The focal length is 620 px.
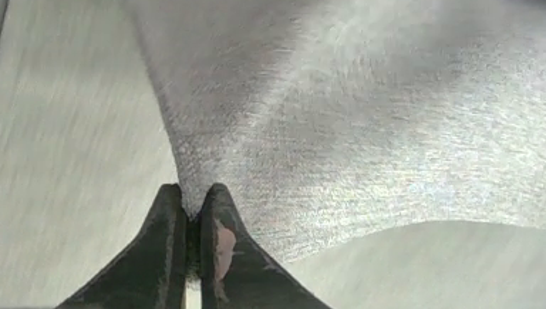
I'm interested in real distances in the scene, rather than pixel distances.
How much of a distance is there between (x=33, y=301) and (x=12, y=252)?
0.100 feet

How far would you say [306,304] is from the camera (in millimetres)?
81

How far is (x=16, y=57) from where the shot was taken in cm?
23.8

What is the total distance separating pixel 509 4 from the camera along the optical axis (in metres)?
0.361

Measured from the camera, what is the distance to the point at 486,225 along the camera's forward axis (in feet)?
1.481

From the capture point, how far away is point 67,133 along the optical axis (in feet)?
0.864

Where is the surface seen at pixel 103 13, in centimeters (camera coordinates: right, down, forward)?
(-7.2, -5.9, 24.9)

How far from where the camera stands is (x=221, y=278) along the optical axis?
0.292 ft

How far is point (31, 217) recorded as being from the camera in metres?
0.271

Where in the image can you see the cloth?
(387, 101)

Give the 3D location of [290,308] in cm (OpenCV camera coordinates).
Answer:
(0.2, 1.9, 7.9)

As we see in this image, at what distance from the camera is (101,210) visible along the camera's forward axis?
28.8 centimetres
